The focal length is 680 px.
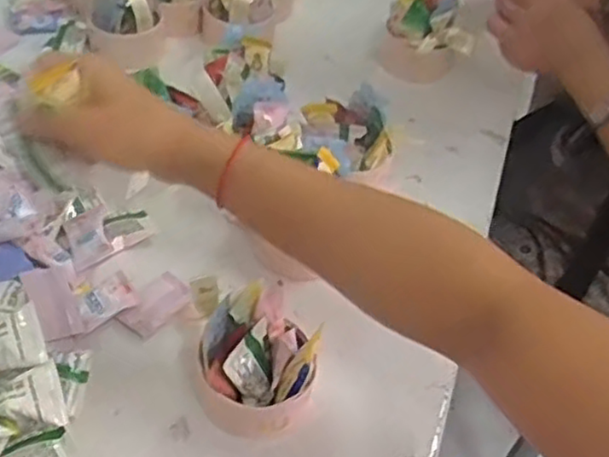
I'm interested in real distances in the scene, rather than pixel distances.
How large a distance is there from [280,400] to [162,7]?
52.1 cm

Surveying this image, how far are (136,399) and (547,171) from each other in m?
0.59

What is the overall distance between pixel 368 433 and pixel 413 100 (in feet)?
1.42

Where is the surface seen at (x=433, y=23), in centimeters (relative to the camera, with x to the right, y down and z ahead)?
(14.4, -22.7, 79.3)

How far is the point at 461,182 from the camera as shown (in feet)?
2.32

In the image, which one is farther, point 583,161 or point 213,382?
point 583,161

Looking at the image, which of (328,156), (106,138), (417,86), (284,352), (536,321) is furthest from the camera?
(417,86)

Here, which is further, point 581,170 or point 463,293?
point 581,170

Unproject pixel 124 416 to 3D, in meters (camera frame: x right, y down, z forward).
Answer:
(-0.127, 0.133, 0.461)

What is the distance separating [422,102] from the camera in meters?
0.79

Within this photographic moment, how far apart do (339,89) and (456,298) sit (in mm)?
460

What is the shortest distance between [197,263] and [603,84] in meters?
0.45

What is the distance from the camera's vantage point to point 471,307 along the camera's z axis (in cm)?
38.0

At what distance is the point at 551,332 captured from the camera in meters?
0.36

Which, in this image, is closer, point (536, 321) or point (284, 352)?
point (536, 321)

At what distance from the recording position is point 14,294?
0.49 metres

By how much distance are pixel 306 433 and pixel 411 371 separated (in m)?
0.10

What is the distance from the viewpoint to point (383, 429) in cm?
48.6

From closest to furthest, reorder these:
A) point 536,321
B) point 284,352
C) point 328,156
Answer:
point 536,321 < point 284,352 < point 328,156

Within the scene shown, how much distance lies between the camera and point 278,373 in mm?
453

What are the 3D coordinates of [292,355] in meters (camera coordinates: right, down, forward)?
(-0.008, 0.087, 0.454)

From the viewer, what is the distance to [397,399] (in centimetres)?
50.4

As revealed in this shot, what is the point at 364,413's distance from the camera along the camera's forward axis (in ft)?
1.61
